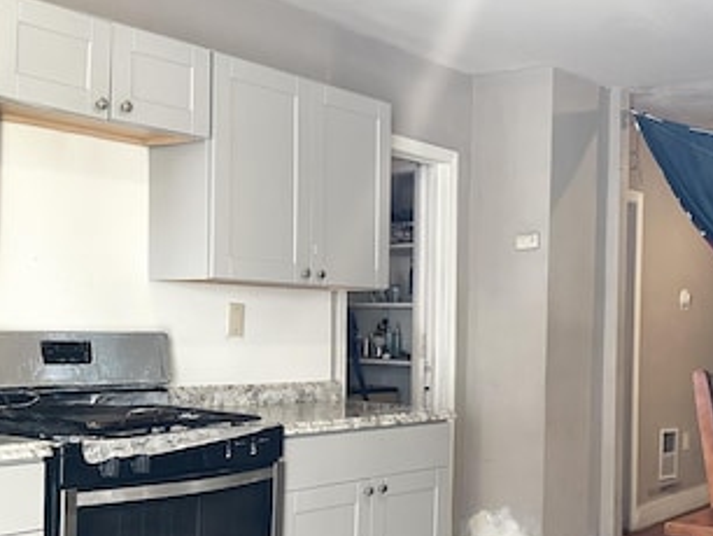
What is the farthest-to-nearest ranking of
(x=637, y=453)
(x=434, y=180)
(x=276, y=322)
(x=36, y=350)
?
1. (x=637, y=453)
2. (x=434, y=180)
3. (x=276, y=322)
4. (x=36, y=350)

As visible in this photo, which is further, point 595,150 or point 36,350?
point 595,150

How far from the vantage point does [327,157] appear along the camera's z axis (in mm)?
3780

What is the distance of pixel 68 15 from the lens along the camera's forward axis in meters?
3.07

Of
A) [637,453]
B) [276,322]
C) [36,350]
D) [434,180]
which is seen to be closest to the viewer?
[36,350]

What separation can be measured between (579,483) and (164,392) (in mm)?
2146

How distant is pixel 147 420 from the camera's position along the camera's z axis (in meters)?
2.91

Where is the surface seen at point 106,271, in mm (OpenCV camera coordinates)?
(-784, 17, 3449)

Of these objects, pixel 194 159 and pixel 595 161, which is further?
pixel 595 161

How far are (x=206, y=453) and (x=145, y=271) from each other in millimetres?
892

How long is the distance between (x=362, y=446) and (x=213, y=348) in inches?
27.5

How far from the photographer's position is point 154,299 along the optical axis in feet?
11.8

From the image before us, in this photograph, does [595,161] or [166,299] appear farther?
[595,161]

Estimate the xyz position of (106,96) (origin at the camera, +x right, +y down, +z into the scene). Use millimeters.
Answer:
(-702, -482, 3138)

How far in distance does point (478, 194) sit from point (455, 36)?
0.83 m

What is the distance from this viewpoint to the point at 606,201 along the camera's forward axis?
4960 millimetres

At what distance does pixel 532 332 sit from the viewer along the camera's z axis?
457 cm

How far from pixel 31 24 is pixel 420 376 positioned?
2.32 metres

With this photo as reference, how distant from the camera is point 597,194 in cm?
494

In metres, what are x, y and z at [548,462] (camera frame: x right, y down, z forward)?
(0.86, 0.87, 4.52)

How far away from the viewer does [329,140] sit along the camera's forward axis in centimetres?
379

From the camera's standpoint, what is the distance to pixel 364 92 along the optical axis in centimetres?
435

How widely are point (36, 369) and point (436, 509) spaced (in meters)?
1.43
